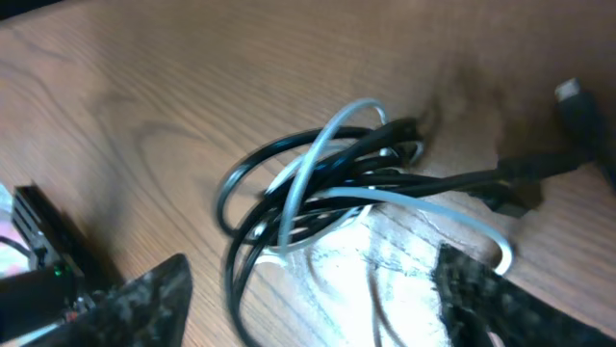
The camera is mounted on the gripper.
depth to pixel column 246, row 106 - 0.226 m
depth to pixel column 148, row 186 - 0.295 m
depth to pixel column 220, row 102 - 0.239 m
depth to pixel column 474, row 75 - 0.149 m
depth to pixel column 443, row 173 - 0.158 m
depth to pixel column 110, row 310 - 0.065 m
